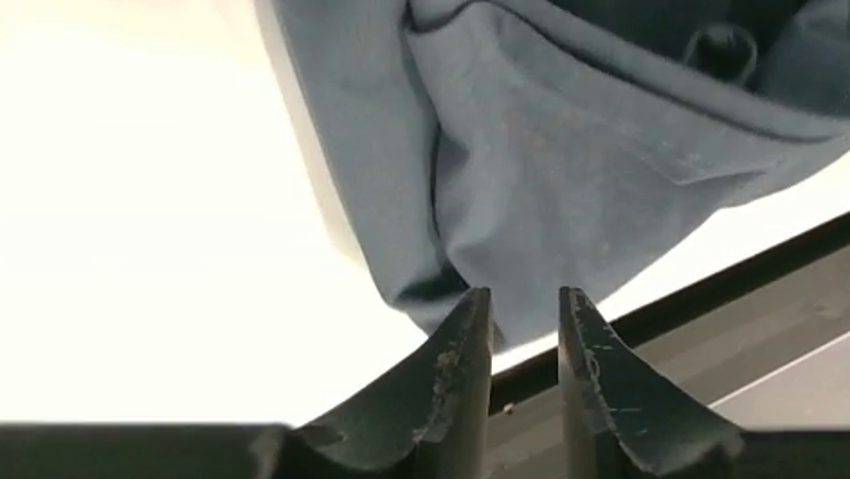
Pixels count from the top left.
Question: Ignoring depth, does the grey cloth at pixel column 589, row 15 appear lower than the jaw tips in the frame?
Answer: no

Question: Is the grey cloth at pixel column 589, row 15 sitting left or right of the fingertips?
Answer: right

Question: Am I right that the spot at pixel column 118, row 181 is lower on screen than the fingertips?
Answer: no

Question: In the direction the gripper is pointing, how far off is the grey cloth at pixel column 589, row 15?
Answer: 114 millimetres

